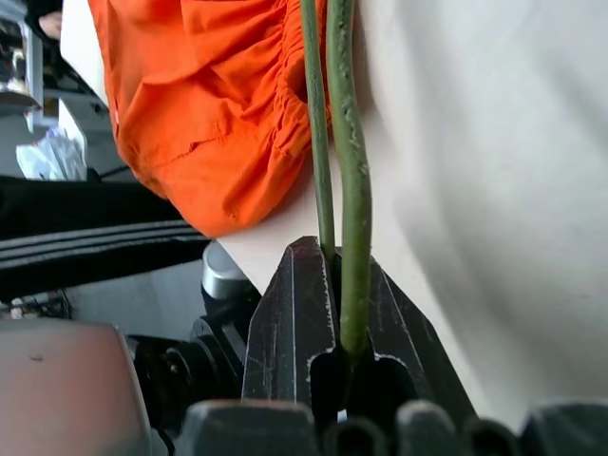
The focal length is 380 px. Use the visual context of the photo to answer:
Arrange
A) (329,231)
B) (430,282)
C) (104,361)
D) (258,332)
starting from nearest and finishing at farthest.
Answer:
(258,332)
(329,231)
(430,282)
(104,361)

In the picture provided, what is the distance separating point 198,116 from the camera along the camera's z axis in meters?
0.190

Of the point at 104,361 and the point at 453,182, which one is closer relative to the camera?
the point at 453,182

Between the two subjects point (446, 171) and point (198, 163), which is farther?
point (198, 163)

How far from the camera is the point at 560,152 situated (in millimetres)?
94

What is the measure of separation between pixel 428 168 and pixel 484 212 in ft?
0.073

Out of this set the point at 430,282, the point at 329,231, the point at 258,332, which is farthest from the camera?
the point at 430,282

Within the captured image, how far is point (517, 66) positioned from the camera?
100 millimetres

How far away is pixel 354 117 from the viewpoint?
0.061 m

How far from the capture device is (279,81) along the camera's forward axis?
15.4 centimetres

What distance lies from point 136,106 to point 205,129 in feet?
0.292

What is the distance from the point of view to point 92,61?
48.4 cm

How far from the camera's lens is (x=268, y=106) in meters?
0.162

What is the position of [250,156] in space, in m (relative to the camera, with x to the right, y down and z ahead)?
(-0.022, -0.031, 0.164)

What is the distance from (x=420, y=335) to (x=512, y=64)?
3.24 inches

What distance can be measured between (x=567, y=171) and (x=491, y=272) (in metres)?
0.033

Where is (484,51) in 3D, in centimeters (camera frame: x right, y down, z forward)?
(5.2, -5.0, 10.6)

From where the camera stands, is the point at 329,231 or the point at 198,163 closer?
the point at 329,231

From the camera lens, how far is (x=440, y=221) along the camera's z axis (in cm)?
11.9

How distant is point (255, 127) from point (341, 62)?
0.110 m

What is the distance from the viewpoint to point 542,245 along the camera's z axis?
0.098m

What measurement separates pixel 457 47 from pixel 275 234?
11.2 centimetres

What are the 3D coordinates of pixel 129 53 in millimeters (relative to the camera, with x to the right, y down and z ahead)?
(-149, -151, 323)
